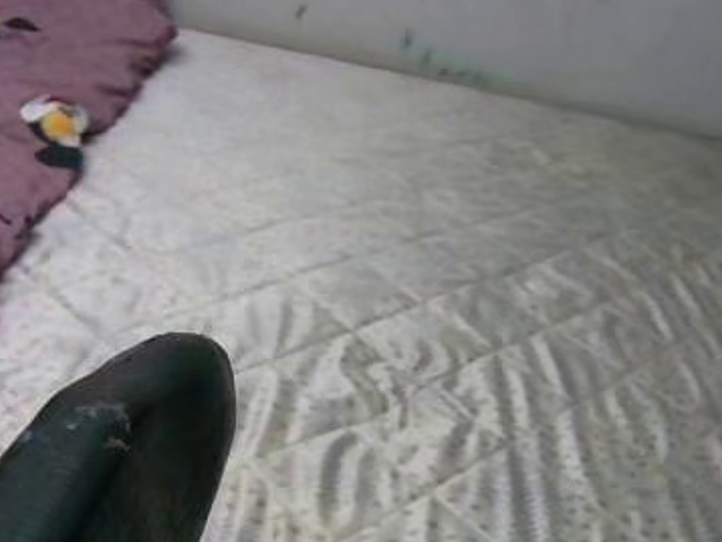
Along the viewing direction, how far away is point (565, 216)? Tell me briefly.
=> Along the camera's viewing axis, point (565, 216) is 1070 mm out.
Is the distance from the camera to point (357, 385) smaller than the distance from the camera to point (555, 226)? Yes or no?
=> yes
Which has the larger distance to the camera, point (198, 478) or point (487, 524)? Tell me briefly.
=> Checking point (198, 478) against point (487, 524), the farther from the camera turns out to be point (487, 524).
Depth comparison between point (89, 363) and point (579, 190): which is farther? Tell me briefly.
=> Checking point (89, 363) against point (579, 190), the farther from the camera turns out to be point (579, 190).
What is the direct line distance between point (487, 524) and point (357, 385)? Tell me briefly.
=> The distance from point (487, 524) to point (357, 385) is 173 mm.
